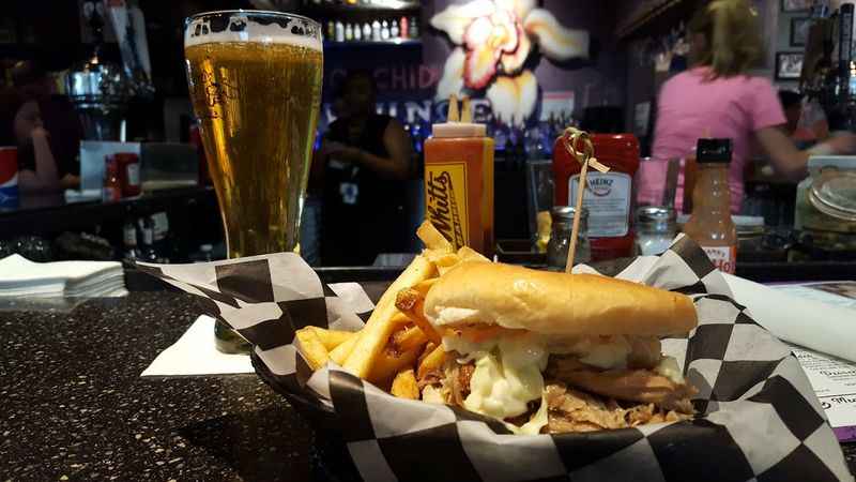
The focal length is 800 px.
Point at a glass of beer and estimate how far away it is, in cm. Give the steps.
Location: (255, 125)
Opposite edges: (245, 350), (255, 13)
Apparent size = sqrt((255 - 245)**2 + (350 - 13)**2) = 337 px
Real size ~ 25.1 cm
Distance from the camera = focal length * real size / apparent size = 800 * 25.1 / 337 = 59.6 cm
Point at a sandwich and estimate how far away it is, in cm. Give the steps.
Location: (556, 349)
Opposite edges: (424, 317), (678, 366)
Apparent size = sqrt((678 - 424)**2 + (366 - 317)**2) = 259 px
Real size ~ 13.6 cm
Distance from the camera = focal length * real size / apparent size = 800 * 13.6 / 259 = 42.0 cm
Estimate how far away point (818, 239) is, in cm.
91.9
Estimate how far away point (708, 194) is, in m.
0.77
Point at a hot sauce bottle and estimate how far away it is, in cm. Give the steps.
Location: (460, 182)
Opposite edges: (454, 101), (468, 245)
Apparent size = sqrt((468 - 454)**2 + (245 - 101)**2) = 145 px
Real size ~ 12.1 cm
Distance from the camera = focal length * real size / apparent size = 800 * 12.1 / 145 = 66.8 cm
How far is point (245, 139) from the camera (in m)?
0.60
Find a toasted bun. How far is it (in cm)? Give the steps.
Location: (555, 303)
Opposite edges: (429, 292), (694, 314)
Apparent size = sqrt((694 - 429)**2 + (314 - 292)**2) = 266 px
Real size ~ 13.6 cm
Distance from the camera = focal length * real size / apparent size = 800 * 13.6 / 266 = 40.9 cm
